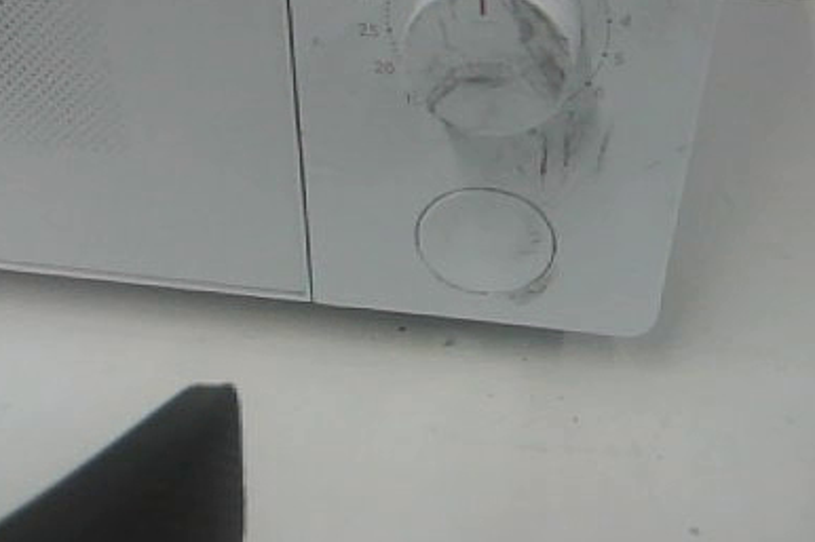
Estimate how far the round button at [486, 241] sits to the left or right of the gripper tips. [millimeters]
Left: 12 mm.
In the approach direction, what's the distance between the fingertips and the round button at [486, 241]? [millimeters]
144 mm.
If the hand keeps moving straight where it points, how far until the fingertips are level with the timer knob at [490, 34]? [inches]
4.2 in.
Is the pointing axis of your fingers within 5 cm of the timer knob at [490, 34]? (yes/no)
Yes.
